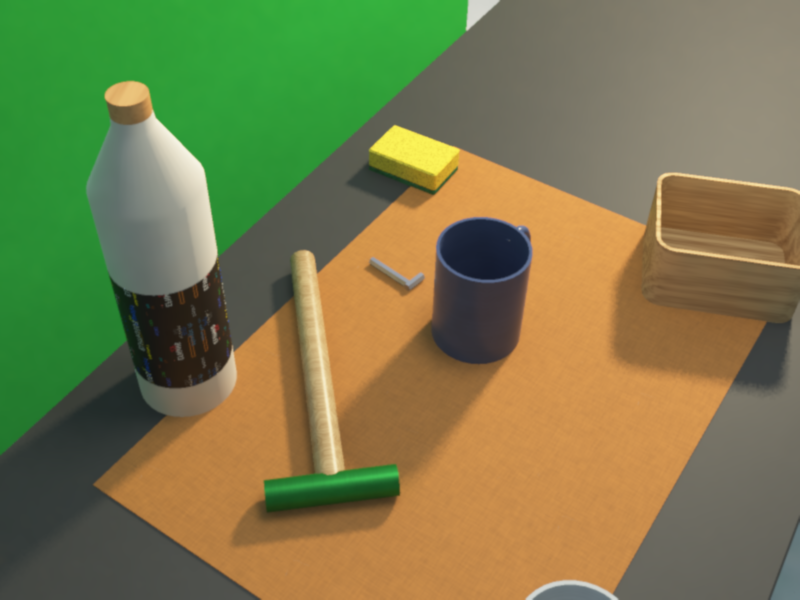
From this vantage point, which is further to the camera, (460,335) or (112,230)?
(460,335)

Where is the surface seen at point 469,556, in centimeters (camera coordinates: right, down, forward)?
(5.6, 20.5, 78.2)

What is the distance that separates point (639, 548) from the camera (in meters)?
0.791

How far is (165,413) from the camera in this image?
87.5 centimetres

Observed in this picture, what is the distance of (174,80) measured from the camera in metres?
1.156

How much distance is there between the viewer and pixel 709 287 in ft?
3.121

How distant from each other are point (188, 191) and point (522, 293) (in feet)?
1.049

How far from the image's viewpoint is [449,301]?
0.880 m

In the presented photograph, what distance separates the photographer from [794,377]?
3.018 feet

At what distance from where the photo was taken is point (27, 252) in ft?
3.463

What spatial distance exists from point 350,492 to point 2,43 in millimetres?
533

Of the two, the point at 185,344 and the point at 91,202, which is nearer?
the point at 91,202

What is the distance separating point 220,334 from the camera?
0.837m

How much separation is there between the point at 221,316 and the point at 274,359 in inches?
4.26

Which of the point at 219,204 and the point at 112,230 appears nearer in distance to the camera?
the point at 112,230

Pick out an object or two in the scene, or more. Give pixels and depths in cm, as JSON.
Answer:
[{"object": "bin", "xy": [727, 232], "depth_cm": 104.7}, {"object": "hex key", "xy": [396, 275], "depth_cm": 99.4}]

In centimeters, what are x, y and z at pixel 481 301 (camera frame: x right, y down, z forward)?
(7.2, 0.1, 86.3)

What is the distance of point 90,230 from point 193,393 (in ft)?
1.200
